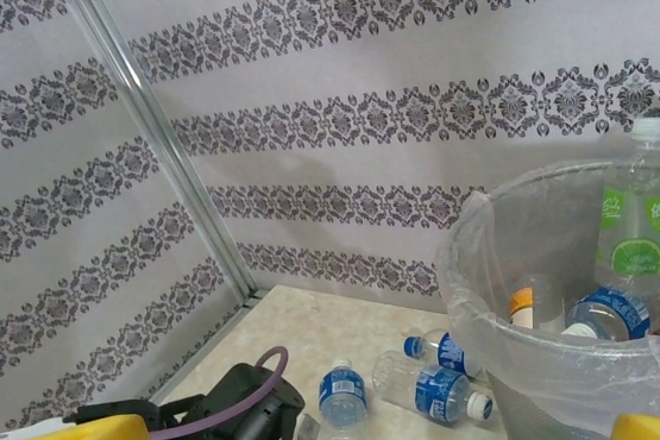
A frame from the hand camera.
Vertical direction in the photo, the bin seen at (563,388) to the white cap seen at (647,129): up.
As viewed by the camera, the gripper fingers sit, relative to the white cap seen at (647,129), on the left.
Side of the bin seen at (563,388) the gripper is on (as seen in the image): left
